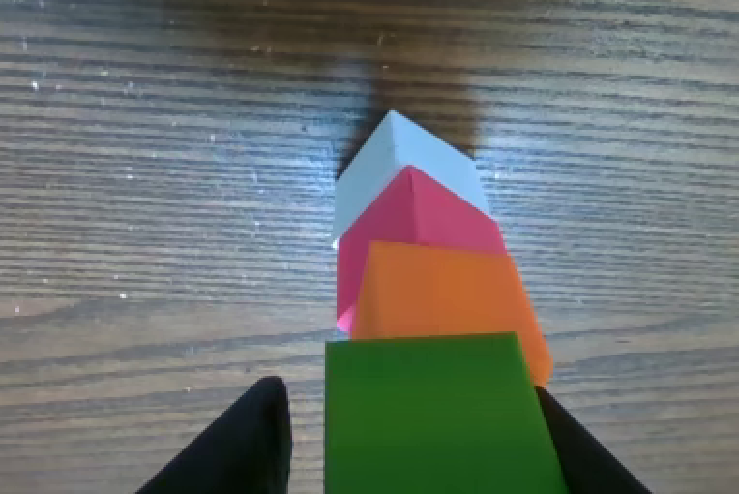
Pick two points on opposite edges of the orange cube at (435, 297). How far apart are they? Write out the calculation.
Physical size: about 2.8 cm
Opposite edges: (364, 280), (536, 323)
Size in pixels = sqrt((536 - 364)^2 + (323 - 280)^2) = 177 px
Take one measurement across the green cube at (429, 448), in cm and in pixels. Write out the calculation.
Physical size: about 2.7 cm
Opposite edges: (325, 448), (554, 448)
Size in pixels = 554 - 325 = 229 px
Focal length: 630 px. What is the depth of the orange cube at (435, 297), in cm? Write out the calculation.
Distance = focal length * physical size / size in pixels = 630 * 2.8 / 177 = 10.0 cm
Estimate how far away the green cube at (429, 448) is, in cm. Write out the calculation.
Distance = focal length * physical size / size in pixels = 630 * 2.7 / 229 = 7.4 cm
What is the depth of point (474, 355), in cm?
8.5
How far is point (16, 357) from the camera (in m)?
0.198
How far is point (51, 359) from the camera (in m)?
0.199
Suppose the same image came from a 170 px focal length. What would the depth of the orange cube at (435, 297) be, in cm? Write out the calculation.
Distance = focal length * physical size / size in pixels = 170 * 2.8 / 177 = 2.7 cm
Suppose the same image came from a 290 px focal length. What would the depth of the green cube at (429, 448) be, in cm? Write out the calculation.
Distance = focal length * physical size / size in pixels = 290 * 2.7 / 229 = 3.4 cm
